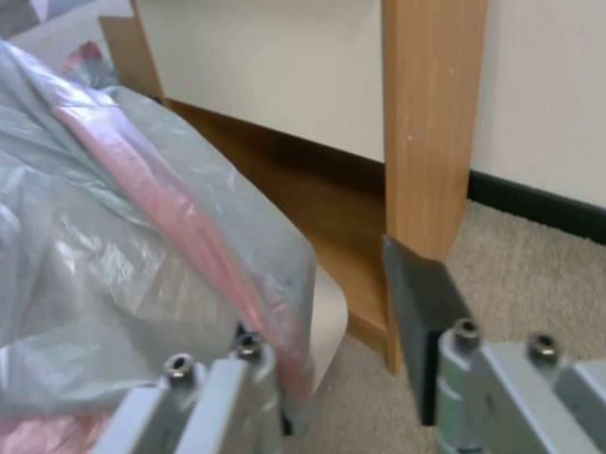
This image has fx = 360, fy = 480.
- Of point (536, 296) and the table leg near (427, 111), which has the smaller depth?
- the table leg near (427, 111)
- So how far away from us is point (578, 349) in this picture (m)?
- 0.519 metres
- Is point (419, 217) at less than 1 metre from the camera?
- yes
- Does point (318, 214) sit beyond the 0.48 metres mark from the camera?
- yes
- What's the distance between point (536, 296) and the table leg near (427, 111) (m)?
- 0.349 metres
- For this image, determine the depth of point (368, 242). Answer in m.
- 0.625 metres
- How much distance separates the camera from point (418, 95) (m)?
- 0.392 metres
